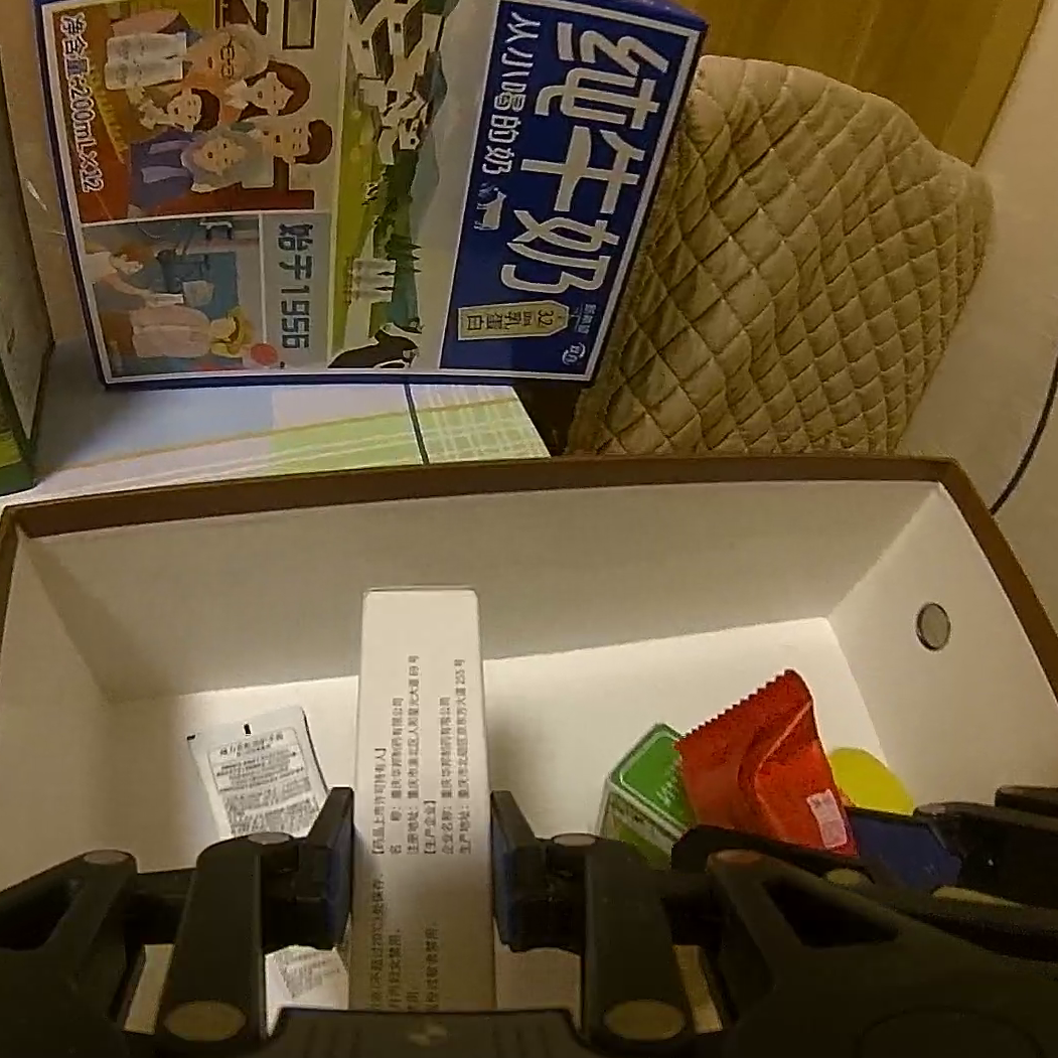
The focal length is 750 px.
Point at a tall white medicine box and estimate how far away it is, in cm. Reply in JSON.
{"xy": [420, 752], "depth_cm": 14.3}
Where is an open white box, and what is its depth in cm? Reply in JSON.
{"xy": [547, 571], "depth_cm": 25.7}
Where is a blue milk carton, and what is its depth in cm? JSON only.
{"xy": [364, 178], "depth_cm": 29.1}
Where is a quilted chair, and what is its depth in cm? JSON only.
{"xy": [798, 249], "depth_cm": 41.6}
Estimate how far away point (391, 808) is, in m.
0.137
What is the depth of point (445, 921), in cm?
12.8
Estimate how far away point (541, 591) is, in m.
0.269
